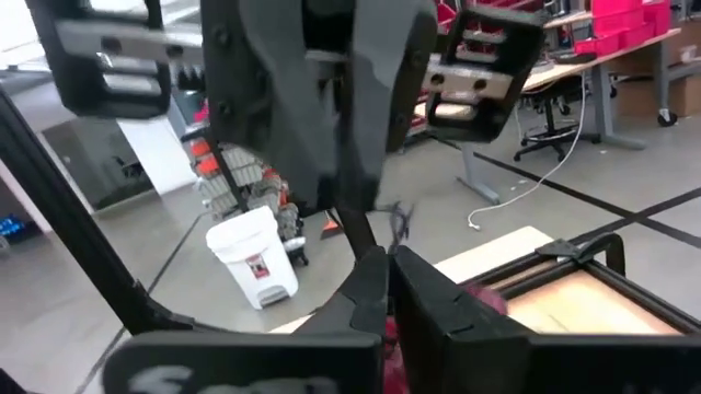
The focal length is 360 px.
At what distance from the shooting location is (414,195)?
3.255 meters

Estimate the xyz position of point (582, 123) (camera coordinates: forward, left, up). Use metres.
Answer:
(2.972, -1.952, 0.645)

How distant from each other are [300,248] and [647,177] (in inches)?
95.20

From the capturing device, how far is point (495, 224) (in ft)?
7.874

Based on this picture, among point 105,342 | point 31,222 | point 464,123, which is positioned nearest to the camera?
point 464,123

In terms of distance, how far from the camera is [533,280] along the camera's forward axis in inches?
25.20

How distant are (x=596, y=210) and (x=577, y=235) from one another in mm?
282

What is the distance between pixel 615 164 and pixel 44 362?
4.497 m

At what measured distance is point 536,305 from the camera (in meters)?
0.609

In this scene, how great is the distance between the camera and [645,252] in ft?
5.681

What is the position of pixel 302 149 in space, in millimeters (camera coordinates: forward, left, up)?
(88, 12, 12)

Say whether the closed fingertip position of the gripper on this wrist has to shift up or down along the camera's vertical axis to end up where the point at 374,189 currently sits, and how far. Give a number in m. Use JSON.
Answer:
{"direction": "up", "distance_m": 0.021}

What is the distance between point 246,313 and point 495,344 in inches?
101.86

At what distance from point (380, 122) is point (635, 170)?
9.870 feet

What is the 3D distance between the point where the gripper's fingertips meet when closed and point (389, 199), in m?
3.302

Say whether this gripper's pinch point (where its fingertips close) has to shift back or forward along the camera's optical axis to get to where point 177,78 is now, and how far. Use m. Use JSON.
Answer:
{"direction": "forward", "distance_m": 0.030}

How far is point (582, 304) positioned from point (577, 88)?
2835mm

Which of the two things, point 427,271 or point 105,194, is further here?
point 105,194

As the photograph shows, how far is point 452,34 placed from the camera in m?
0.146

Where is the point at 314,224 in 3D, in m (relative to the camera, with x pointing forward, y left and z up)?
(3.365, 0.352, -0.245)

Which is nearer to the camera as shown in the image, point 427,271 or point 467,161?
point 427,271

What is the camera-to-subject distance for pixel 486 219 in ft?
8.175

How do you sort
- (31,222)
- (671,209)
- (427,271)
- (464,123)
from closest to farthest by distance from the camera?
(427,271), (464,123), (671,209), (31,222)

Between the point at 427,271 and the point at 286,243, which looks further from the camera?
the point at 286,243

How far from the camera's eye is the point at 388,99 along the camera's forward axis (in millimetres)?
101

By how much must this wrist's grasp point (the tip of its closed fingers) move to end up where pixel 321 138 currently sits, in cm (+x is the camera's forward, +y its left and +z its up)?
(-2.3, 1.8, 3.3)

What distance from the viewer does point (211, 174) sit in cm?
245.1
